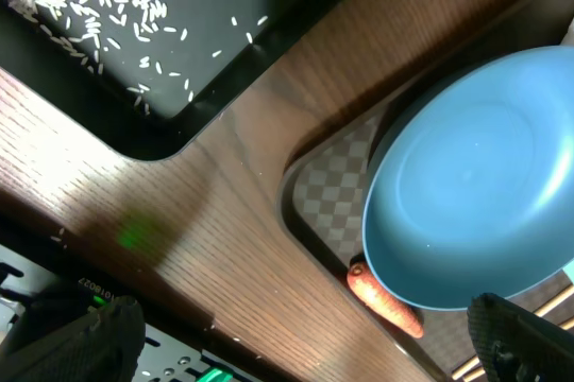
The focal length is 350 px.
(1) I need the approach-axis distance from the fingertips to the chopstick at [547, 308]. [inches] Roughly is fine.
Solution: Roughly 9 inches ahead of the tips.
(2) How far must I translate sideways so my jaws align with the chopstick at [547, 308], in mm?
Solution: From here, 275 millimeters right.
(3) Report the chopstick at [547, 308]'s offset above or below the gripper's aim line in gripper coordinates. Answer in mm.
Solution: The gripper should go 214 millimeters down.
